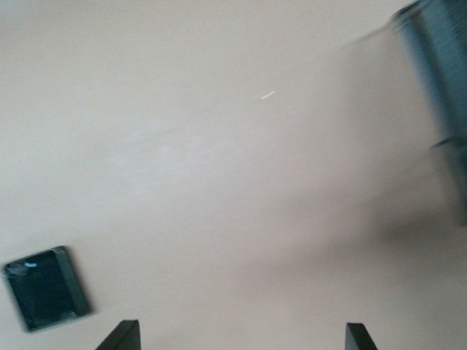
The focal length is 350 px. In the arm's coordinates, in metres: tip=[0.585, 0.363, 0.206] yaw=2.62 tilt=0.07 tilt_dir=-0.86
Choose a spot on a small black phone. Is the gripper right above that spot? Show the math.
Small black phone: at (47, 290)
Spot straight below the gripper: (269, 241)
Offset right in the image ≈ -0.248 m
Offset up in the image ≈ -0.052 m
Image right, in the arm's axes = (cos(yaw), sin(yaw)) = (cos(2.62), sin(2.62)) = (-0.867, 0.498)
Image up, in the arm's axes = (-sin(yaw), cos(yaw)) = (-0.498, -0.867)
Move = offset right · image right + offset up · image up = -0.248 · (-0.867, 0.498) + (-0.052) · (-0.498, -0.867) = (0.241, -0.078) m
Target = tip + move = (0.585, 0.363) + (0.241, -0.078) = (0.826, 0.285) m
Distance to move = √(0.241² + (-0.078)²) = 0.253 m
Lined up (within 0.02 m)? 0.253 ≥ 0.02, so no
